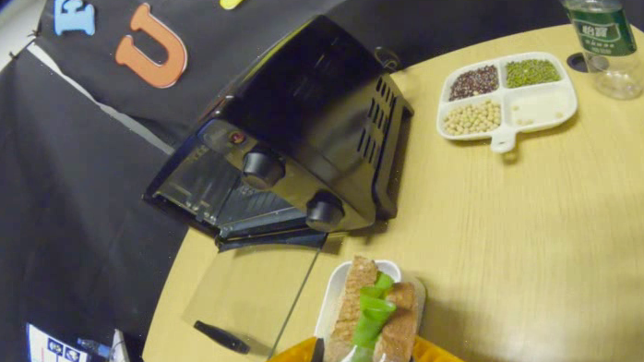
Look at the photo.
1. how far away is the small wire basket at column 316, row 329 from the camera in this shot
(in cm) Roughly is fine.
no small wire basket in view
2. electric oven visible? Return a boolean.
true
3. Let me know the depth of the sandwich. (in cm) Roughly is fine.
10 cm
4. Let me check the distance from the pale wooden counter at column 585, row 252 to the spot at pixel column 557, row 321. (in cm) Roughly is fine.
5 cm
